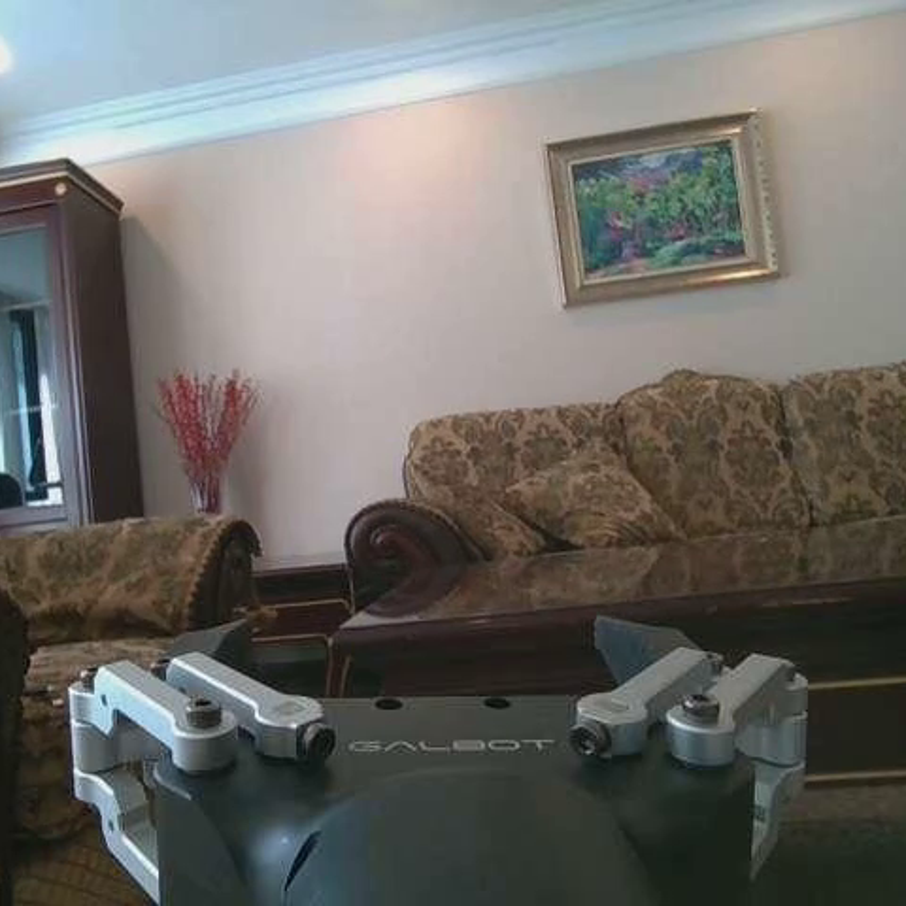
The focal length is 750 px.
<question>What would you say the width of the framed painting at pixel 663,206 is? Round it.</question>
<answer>3 ft.</answer>
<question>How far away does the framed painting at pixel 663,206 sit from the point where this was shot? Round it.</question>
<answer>10 ft.</answer>
